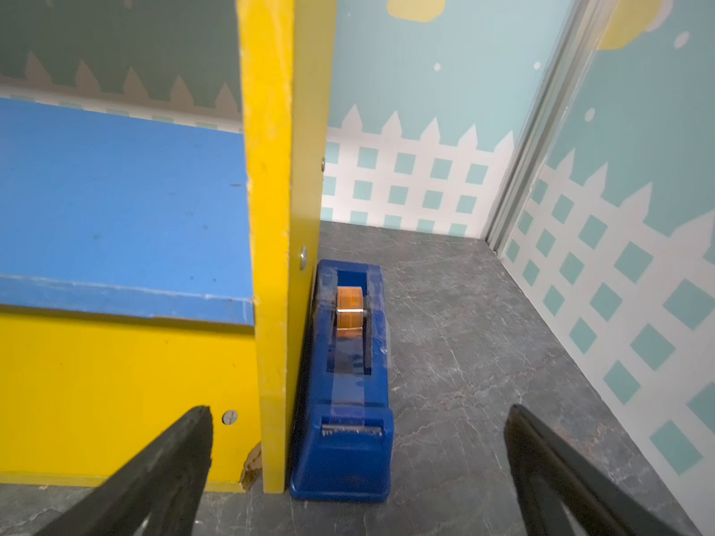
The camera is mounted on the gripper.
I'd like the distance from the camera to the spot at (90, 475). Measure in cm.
17.6 cm
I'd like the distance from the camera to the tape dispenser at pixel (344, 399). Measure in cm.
17.9 cm
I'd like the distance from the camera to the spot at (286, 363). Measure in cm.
13.2 cm
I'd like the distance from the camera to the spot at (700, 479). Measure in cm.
23.9 cm
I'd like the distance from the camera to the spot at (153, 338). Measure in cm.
13.5 cm
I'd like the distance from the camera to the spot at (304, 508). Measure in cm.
18.0 cm
